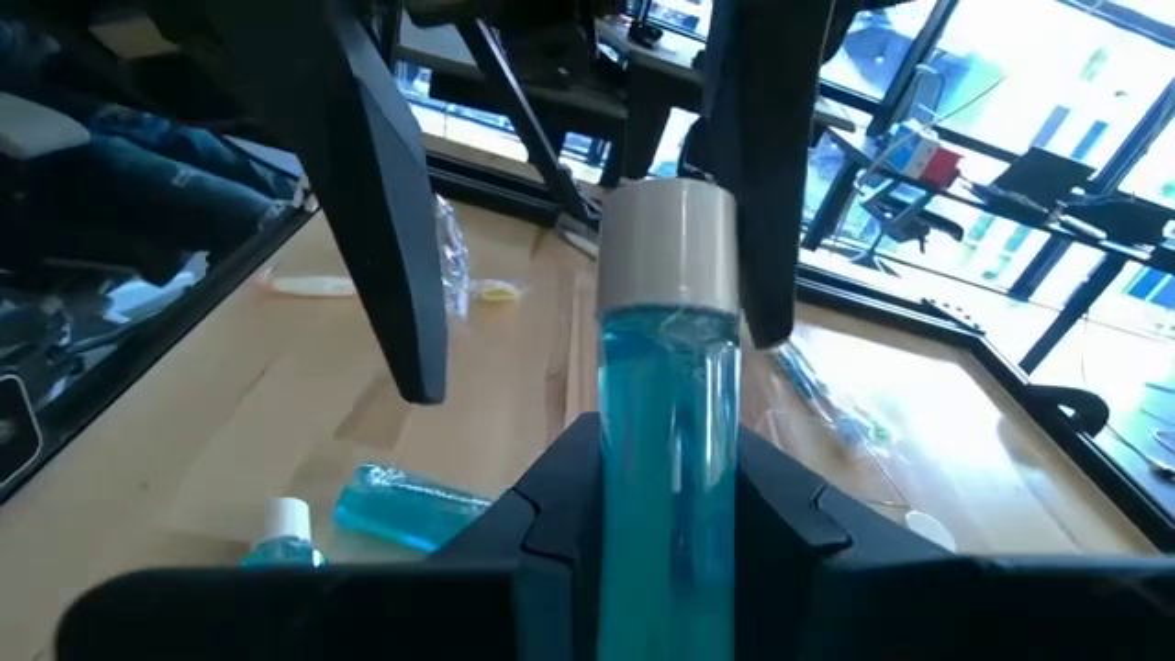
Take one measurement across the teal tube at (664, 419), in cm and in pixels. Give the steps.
True span ≈ 2.0 cm
Opposite edges: (601, 419), (738, 419)
Apparent span = 738 - 601 = 137 px
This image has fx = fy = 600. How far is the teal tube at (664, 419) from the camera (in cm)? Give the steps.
Distance from the camera = focal length * true span / apparent span = 600 * 2.0 / 137 = 8.8 cm
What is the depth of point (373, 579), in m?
0.034
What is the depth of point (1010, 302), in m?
3.309
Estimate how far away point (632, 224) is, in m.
0.090
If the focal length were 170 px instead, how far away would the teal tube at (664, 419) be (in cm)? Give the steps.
Distance from the camera = focal length * true span / apparent span = 170 * 2.0 / 137 = 2.5 cm
